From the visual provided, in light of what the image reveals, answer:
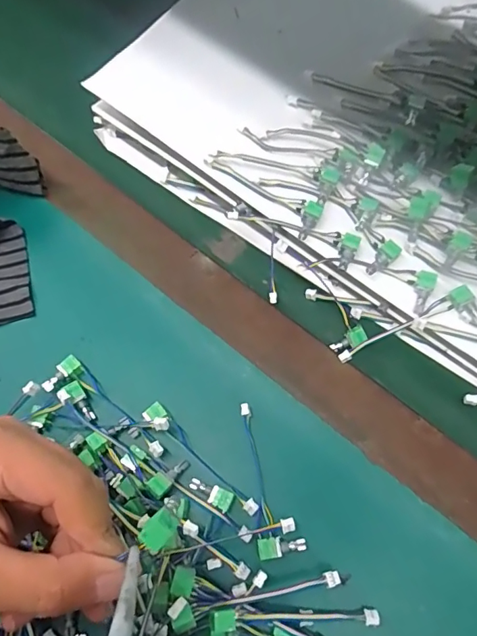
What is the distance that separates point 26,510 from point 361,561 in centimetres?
18.8

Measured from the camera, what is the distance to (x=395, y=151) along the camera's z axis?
35.0cm

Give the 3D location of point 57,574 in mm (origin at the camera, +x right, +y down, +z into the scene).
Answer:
(-71, 101, 187)

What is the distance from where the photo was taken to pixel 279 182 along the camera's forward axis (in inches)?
14.02

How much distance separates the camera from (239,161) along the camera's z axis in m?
0.35

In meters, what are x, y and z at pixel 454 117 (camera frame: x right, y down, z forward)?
(0.159, -0.147, 0.357)

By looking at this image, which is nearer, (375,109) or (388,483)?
(388,483)

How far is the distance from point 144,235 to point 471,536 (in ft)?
1.01

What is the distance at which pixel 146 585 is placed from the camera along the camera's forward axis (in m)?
0.26

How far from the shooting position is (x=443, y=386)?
0.34 m

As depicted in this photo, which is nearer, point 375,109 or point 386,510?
point 386,510

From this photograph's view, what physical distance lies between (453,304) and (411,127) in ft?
0.44

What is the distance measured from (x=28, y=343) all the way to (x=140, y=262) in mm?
100

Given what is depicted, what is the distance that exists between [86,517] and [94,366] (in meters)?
0.16

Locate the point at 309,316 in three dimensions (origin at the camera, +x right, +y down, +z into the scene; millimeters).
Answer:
(54, -1, 367)

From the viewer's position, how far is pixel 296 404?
319 millimetres

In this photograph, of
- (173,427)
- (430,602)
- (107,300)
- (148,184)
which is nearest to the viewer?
(430,602)

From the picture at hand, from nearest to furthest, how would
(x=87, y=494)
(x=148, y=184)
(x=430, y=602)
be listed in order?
(x=87, y=494), (x=430, y=602), (x=148, y=184)

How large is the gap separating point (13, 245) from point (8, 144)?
72 mm

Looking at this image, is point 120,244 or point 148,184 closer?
point 120,244

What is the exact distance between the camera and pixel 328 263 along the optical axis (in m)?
0.34

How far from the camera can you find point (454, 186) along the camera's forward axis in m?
0.34

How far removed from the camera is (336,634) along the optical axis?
0.854ft
